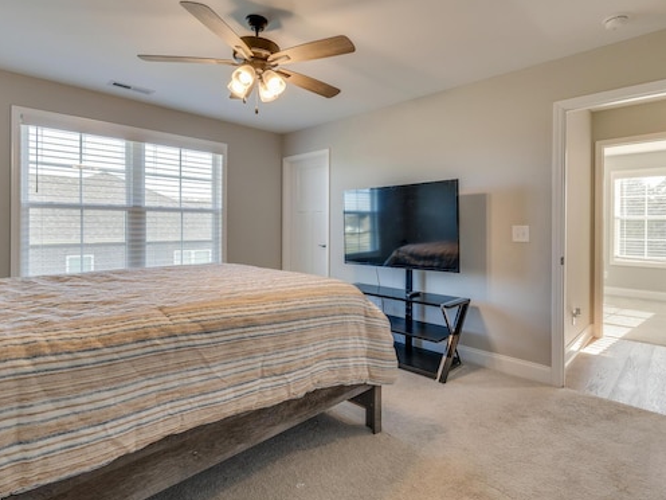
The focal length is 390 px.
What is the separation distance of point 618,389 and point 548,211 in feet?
4.54

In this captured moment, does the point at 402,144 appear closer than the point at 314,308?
No

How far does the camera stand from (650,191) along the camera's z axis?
573 cm

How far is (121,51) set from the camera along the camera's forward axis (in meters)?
2.76

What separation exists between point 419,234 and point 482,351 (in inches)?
44.3

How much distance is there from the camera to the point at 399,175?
147 inches

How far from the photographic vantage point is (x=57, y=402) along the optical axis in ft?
3.91

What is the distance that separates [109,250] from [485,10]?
3.65 m

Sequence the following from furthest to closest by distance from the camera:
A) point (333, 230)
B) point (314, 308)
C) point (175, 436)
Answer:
point (333, 230) > point (314, 308) > point (175, 436)

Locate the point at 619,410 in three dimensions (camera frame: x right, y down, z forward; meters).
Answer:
(1.84, 1.02, 2.37)

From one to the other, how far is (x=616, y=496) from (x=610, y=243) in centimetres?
596

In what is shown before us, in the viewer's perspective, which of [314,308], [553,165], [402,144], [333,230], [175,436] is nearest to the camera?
[175,436]

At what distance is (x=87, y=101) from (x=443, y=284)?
11.7ft

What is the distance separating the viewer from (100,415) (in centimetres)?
126

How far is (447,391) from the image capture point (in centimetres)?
273

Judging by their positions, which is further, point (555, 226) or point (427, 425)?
point (555, 226)

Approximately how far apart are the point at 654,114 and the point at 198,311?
435 cm

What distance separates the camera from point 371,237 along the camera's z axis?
3683mm

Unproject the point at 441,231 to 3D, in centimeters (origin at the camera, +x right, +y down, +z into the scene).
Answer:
(90, -15, 312)

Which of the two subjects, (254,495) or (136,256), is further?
(136,256)

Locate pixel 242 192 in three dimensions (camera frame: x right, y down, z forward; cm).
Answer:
(-106, -69, 466)

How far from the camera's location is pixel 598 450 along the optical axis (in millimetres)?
1951

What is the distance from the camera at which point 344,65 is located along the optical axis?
9.38ft
